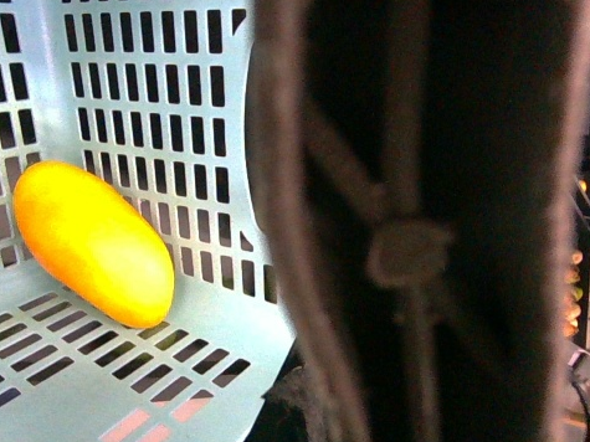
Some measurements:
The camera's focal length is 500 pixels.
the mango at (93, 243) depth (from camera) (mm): 273
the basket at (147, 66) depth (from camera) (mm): 280
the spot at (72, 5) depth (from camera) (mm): 278
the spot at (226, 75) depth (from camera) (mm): 251
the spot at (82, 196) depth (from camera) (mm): 282
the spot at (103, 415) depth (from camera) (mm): 238
